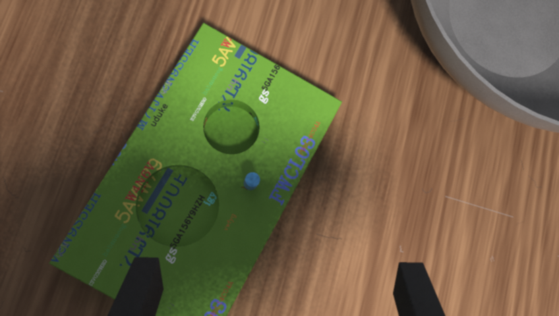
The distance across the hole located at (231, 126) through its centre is 1.0 inches.
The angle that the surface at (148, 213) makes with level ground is 0 deg.
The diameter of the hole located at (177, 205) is 1.4 inches.
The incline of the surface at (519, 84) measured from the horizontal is 33 deg.
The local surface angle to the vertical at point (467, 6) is 90 deg.
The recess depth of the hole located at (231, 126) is 0.5 inches.
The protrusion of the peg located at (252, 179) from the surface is 0.6 inches.
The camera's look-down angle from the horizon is 78 deg.
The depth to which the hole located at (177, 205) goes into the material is 0.2 inches.
